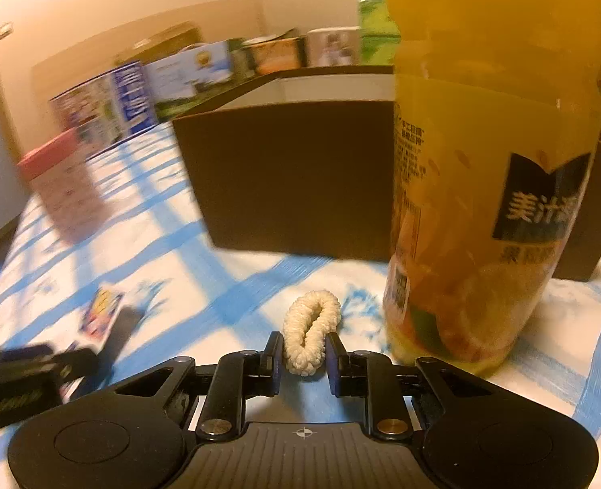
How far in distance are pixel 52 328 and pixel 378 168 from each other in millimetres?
302

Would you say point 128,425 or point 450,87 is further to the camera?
point 450,87

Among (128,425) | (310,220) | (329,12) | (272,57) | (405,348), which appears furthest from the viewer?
(329,12)

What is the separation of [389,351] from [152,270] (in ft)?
0.679

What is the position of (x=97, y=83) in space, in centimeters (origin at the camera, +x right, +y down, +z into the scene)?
(-55.5, -45.8, 59.9)

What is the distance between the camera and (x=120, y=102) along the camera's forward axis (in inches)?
26.48

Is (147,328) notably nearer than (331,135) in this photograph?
No

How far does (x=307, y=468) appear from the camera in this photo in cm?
4.3

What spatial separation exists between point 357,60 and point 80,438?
2.180ft

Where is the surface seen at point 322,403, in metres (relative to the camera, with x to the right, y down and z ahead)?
(0.011, 0.083, 0.142)

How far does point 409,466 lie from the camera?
0.041m

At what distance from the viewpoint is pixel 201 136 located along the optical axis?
187mm

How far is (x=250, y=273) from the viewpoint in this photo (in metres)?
0.228

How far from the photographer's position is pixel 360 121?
0.152m

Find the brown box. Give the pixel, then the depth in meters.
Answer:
(289,179), 0.190 meters

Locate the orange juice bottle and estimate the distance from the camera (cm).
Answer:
(490, 191), 7.6 cm

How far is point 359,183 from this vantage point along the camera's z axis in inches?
7.05

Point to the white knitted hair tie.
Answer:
(311,332)

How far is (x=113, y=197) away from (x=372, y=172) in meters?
0.407

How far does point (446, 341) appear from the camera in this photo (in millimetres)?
120
